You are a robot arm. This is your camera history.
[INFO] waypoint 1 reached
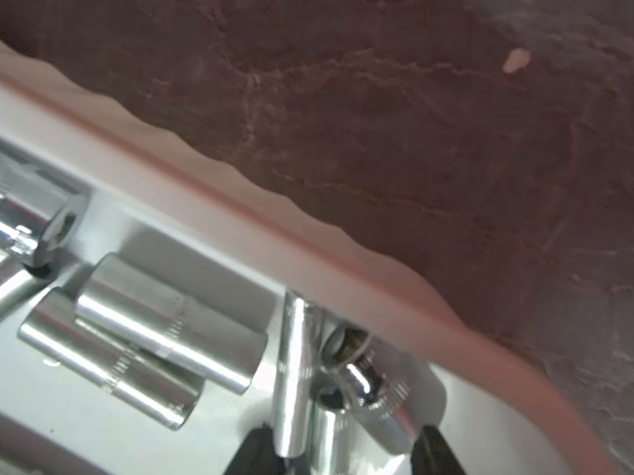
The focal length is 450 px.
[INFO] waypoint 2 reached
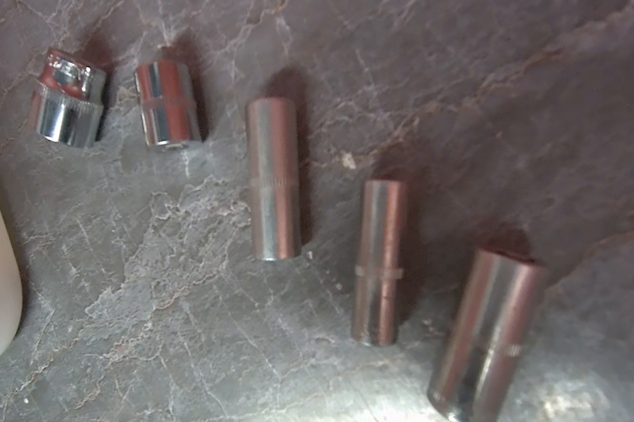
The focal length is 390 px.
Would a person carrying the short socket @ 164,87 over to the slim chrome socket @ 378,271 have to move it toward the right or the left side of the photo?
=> Right.
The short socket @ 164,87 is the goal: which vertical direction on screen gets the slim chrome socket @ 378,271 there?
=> Up.
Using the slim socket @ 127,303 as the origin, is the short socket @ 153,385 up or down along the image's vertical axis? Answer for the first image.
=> Down.
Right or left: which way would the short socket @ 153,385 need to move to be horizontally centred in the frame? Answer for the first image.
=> Right.
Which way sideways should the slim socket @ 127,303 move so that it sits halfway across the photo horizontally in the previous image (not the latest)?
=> Right.
